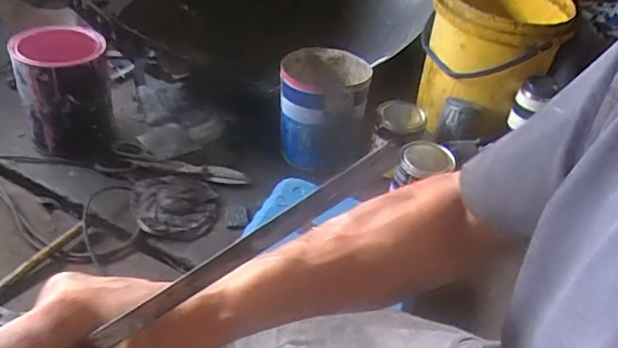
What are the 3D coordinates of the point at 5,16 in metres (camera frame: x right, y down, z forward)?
(-0.679, -0.353, 1.195)

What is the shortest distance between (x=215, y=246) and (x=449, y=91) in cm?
58.1

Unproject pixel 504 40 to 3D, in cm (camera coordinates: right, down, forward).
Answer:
(35.7, -24.4, 97.6)

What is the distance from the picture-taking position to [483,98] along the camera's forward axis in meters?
1.10

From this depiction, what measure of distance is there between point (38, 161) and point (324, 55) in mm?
572

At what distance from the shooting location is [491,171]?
0.36m

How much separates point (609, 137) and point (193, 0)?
106.5cm

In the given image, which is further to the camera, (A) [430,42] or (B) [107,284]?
(A) [430,42]

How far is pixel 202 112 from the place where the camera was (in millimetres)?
1121

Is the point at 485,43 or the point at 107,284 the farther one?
the point at 485,43

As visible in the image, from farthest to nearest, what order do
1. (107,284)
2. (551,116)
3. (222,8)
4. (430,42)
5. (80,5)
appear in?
1. (222,8)
2. (430,42)
3. (80,5)
4. (551,116)
5. (107,284)

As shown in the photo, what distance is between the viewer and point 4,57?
3.746 ft

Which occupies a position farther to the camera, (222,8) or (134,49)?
(222,8)

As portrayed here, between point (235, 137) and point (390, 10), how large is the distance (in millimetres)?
494

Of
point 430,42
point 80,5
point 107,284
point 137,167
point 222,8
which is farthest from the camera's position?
point 222,8

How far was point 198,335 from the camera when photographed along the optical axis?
0.29 metres

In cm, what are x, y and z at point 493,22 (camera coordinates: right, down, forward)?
(33.9, -27.9, 97.9)

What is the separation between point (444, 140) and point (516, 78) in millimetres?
191

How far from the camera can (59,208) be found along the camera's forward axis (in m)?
0.92

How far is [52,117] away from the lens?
0.94 m

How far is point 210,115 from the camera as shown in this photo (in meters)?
1.11

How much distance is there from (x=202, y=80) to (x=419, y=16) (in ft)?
1.76

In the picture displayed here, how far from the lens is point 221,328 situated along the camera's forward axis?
29.4cm
